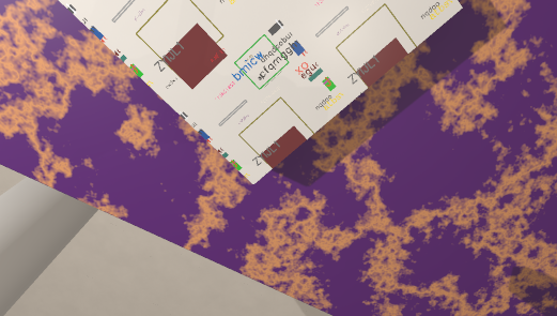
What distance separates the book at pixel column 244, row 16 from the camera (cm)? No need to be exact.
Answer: Approx. 23 cm
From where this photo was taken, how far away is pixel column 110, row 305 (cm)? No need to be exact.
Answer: Approx. 143 cm
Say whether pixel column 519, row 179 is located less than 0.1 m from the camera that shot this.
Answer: No
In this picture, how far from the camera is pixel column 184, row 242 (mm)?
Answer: Approx. 319 mm
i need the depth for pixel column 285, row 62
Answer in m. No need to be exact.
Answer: Approx. 0.23 m
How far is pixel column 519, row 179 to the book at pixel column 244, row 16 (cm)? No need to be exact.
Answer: Approx. 21 cm
